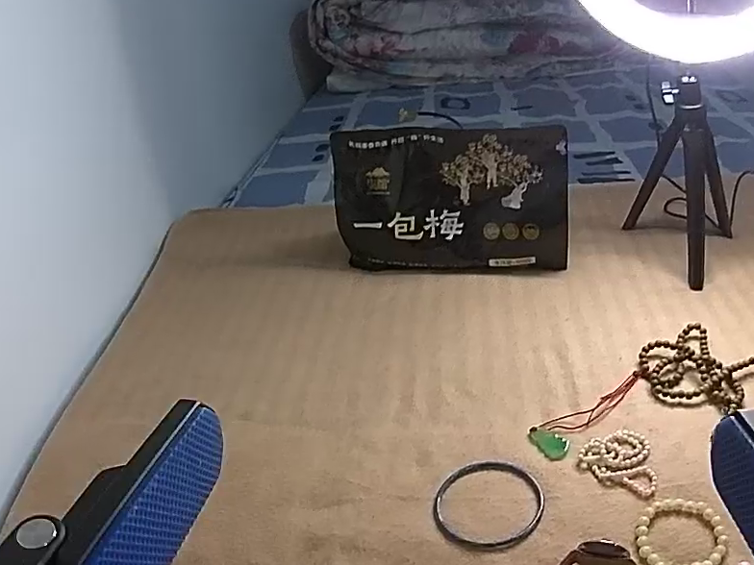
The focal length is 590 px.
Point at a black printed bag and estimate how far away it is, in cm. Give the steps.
Location: (455, 203)
Edge pixels: (333, 199), (569, 198)
Size in the image = √((569 - 333)² + (199 - 198)²) = 236 px
Physical size ≈ 23.6 cm
Distance = focal length · physical size / size in the image = 590 · 23.6 / 236 = 59.0 cm
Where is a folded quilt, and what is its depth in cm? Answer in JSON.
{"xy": [450, 20], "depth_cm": 122.2}
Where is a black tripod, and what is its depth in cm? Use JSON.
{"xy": [691, 212], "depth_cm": 55.4}
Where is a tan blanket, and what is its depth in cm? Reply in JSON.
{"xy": [315, 366], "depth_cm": 48.9}
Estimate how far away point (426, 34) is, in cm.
122.9
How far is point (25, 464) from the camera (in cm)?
38.0
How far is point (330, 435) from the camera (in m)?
0.419
